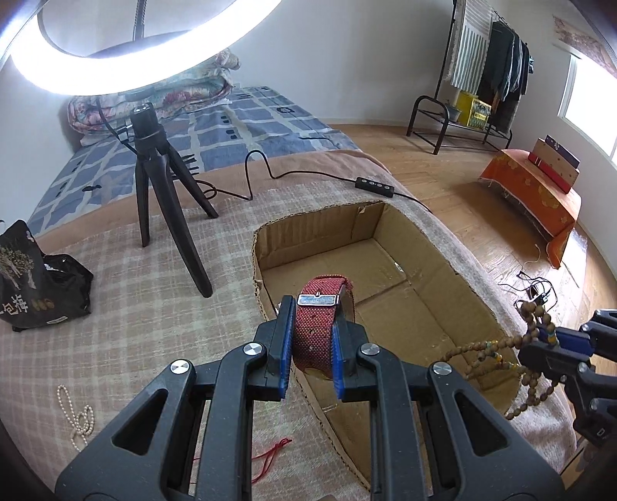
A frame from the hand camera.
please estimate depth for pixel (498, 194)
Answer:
approximately 118.8 centimetres
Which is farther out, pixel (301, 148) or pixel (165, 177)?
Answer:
pixel (301, 148)
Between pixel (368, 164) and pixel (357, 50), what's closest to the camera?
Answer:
pixel (368, 164)
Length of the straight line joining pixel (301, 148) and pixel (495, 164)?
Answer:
approximately 132.5 centimetres
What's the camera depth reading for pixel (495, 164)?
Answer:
approximately 107.9 centimetres
